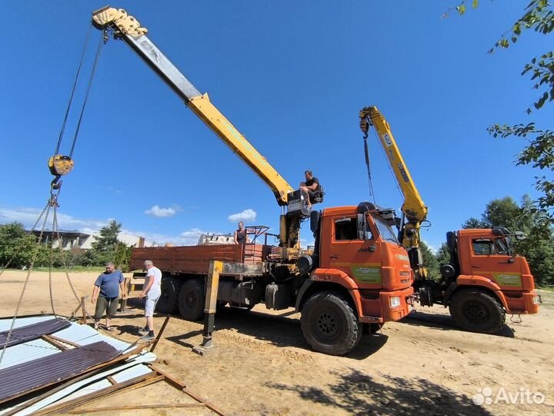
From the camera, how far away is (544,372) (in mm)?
5223

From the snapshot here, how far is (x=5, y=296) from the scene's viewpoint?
12023mm

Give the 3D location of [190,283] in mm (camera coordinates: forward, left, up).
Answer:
(8258, 2445, -2119)

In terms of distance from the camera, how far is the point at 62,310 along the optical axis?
9.41 meters

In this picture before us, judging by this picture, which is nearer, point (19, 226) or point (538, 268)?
point (538, 268)

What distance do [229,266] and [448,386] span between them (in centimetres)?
454

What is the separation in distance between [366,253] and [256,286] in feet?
10.2

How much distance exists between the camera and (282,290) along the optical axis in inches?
278

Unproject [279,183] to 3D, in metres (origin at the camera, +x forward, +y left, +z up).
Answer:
(9.28, -0.09, 0.77)

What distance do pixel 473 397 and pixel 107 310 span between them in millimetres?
7347

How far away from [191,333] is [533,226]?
6.66 metres

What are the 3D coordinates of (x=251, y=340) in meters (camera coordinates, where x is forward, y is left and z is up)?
(6.52, 0.56, -2.94)

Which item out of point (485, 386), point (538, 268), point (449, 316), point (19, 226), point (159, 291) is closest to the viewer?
point (485, 386)

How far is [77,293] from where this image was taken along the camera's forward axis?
44.9 feet

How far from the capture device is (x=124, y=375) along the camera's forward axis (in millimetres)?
4008

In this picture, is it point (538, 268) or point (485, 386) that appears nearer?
point (485, 386)

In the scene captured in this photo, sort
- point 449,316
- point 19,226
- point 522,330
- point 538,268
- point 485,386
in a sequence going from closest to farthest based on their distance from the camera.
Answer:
1. point 485,386
2. point 522,330
3. point 449,316
4. point 538,268
5. point 19,226

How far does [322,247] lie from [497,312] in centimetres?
547

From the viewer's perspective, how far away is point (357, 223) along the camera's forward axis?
19.2 feet

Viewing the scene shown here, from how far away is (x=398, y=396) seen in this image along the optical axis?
4.01 meters

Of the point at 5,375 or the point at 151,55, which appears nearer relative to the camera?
the point at 5,375

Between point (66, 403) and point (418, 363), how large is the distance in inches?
214

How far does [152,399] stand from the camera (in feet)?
11.6
